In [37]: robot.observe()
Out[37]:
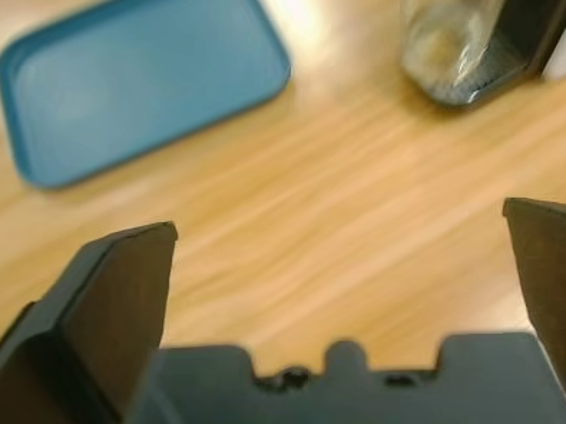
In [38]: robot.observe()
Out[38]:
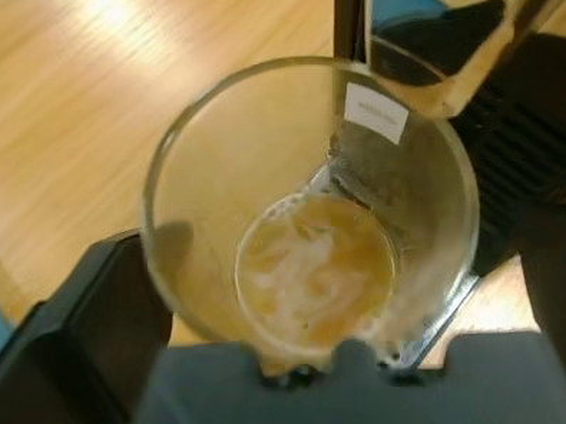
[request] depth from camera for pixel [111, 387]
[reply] 8.3 centimetres
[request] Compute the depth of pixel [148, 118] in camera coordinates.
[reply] 23.2 centimetres
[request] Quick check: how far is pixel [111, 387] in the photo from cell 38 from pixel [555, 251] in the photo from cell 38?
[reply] 9.7 centimetres
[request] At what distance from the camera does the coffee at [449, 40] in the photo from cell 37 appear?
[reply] 29.0 centimetres
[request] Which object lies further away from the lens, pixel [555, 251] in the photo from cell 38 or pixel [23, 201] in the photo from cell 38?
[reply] Pixel [23, 201] in the photo from cell 38
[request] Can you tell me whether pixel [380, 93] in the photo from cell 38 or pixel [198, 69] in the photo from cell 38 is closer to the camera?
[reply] Pixel [380, 93] in the photo from cell 38
